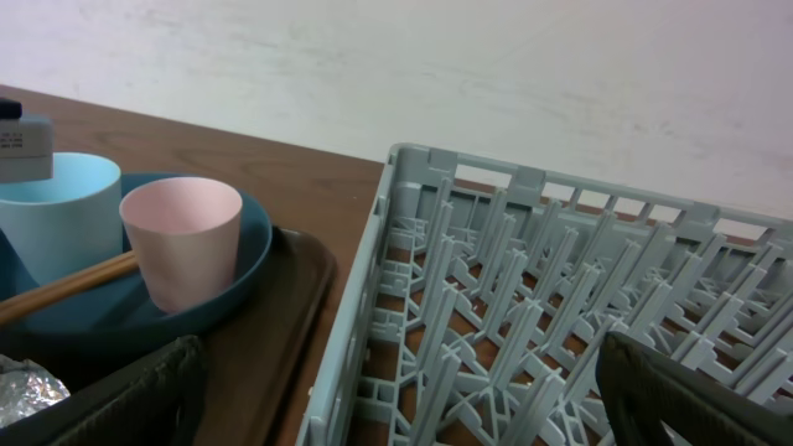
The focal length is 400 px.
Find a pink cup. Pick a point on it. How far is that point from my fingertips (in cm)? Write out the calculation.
Where the fingertips would meet: pixel (392, 369), depth ≈ 9.5 cm
Pink cup: pixel (180, 211), depth ≈ 30.2 cm
Ahead = object depth - fingertip depth = 30.2 - 9.5 = 20.7 cm
Right of the fingertips ≈ -16.0 cm
Down from the fingertips ≈ -4.2 cm
Straight-line distance = √(ahead² + right² + down²) = √(20.7² + (-16.0)² + (-4.2)²) = 26.5 cm
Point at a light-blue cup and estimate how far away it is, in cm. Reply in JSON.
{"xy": [58, 211], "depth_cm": 25.0}
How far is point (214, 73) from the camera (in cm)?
57.0
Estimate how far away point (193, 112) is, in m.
0.603
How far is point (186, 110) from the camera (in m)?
0.603
